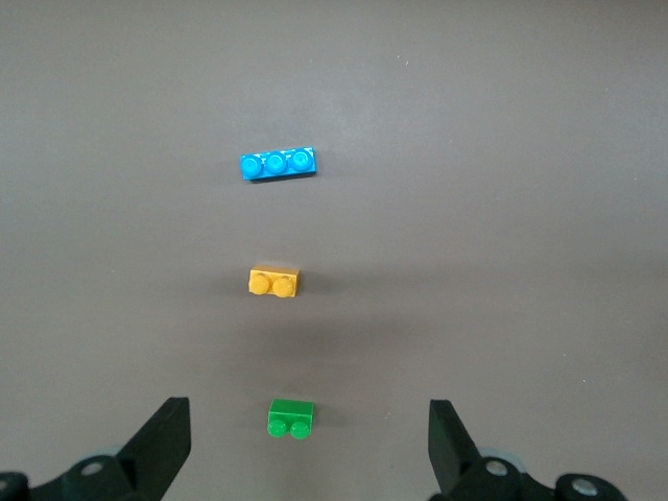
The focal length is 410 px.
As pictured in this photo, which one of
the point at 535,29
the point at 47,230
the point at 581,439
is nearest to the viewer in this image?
the point at 535,29

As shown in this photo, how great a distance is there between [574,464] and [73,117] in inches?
35.42

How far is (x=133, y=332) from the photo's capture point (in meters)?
0.591

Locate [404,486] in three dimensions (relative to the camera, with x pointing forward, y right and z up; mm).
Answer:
(636, 106, -367)

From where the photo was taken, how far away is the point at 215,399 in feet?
1.997

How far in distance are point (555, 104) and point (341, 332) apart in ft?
1.422

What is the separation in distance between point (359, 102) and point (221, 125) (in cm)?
18.8

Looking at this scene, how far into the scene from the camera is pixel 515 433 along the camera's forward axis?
623mm

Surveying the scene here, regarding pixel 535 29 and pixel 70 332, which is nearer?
pixel 535 29

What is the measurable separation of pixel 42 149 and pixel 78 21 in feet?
0.574

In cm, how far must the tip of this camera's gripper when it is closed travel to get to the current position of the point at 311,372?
45.4

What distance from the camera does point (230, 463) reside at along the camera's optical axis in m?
0.627

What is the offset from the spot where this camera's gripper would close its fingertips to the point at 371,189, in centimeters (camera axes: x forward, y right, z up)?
(39.8, 5.7, 15.3)

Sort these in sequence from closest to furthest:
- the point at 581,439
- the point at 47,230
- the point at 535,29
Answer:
the point at 535,29 < the point at 47,230 < the point at 581,439

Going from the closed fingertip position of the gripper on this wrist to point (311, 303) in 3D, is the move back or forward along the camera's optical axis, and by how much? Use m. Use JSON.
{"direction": "forward", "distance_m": 0.422}

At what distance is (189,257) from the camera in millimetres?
574

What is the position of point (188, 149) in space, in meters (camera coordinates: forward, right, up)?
(0.550, -0.203, 0.144)

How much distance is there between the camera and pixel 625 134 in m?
0.553

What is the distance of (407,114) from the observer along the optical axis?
54.6 centimetres

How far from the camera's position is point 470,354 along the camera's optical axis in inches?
23.70

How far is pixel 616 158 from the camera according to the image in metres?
0.558

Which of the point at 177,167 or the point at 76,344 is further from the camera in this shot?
the point at 76,344

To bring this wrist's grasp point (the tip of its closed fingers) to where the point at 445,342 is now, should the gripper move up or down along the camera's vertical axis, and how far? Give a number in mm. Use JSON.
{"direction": "down", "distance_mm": 68}

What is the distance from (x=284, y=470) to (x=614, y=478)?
523 millimetres

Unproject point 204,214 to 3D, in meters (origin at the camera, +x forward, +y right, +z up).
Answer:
(0.565, -0.186, 0.057)

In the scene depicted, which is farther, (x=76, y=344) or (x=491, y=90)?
(x=76, y=344)

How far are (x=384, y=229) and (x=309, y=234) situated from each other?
0.348ft
